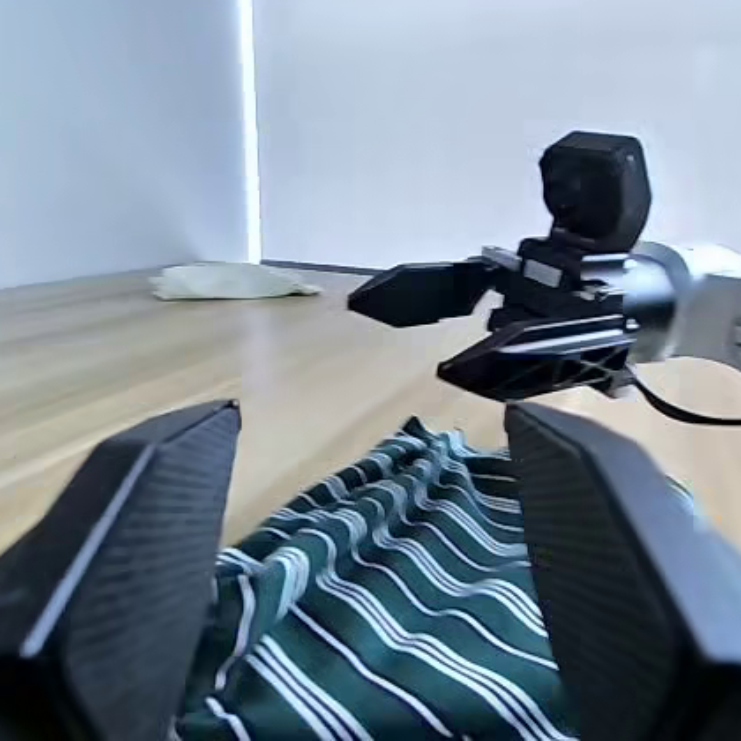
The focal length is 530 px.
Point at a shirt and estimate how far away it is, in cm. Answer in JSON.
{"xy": [399, 565], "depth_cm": 22.1}
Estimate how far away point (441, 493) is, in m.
0.28
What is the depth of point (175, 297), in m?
0.72
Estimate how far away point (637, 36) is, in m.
0.78
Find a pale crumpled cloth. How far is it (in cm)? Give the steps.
Position in the image: (233, 283)
Edge pixels: (150, 283), (300, 278)
Size in pixels = √((300 − 150)² + (283 − 278)²) = 150 px
Physical size ≈ 20.8 cm
Depth = focal length × physical size / size in pixels = 530 × 20.8 / 150 = 73.5 cm
